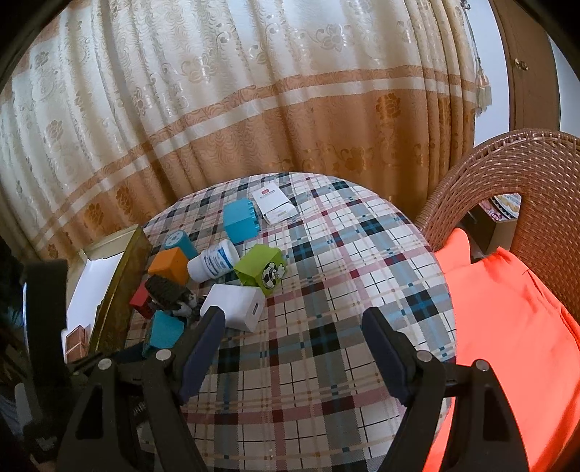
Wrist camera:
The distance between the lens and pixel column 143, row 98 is 339 millimetres.
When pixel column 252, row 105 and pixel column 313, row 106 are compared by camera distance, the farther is pixel column 313, row 106.
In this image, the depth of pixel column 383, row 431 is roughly 93 millimetres.
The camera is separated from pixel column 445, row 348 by 120 millimetres.
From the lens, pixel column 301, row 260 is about 234 millimetres away.
